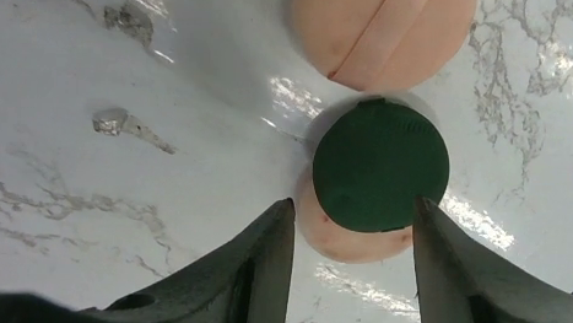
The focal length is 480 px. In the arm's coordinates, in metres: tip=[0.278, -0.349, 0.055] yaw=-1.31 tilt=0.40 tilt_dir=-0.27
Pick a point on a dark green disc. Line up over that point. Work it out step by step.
Dark green disc: at (382, 157)
Where the gripper would land: (345, 185)
Offset right in the picture ~ 0.012 m
Offset up in the picture ~ 0.008 m
Picture right, in the arm's axes = (cos(yaw), sin(yaw)) = (cos(-1.31), sin(-1.31)) = (0.258, -0.966)
Picture up, in the arm's axes = (-sin(yaw), cos(yaw)) = (0.966, 0.258)
Move = offset right * picture right + offset up * picture up = 0.012 * (0.258, -0.966) + 0.008 * (0.966, 0.258) = (0.011, -0.010) m
Target = tip + move = (0.278, -0.349) + (0.011, -0.010) = (0.289, -0.359) m
Length of the move = sqrt(0.011**2 + (-0.010)**2) = 0.015 m
Lined up before moving (within 0.02 m)? 0.015 < 0.02, so yes
